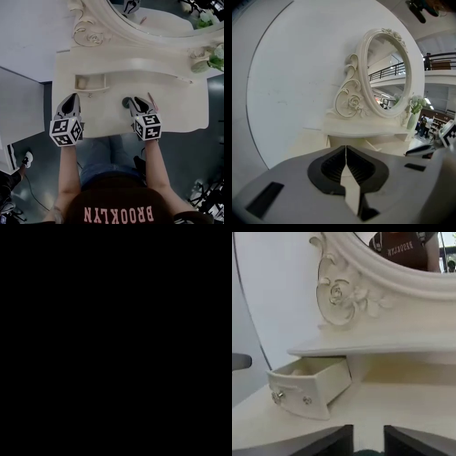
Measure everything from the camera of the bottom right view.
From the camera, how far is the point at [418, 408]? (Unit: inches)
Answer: The camera is 6.5 inches from the point at [418, 408].
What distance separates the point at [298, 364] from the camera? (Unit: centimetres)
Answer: Roughly 32.9 centimetres from the viewpoint.
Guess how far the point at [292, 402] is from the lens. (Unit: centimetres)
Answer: Approximately 21.9 centimetres.
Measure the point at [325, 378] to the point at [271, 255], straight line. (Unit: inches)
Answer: That's roughly 22.7 inches.
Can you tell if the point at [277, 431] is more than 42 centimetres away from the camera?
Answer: no
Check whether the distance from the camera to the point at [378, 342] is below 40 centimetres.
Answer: yes
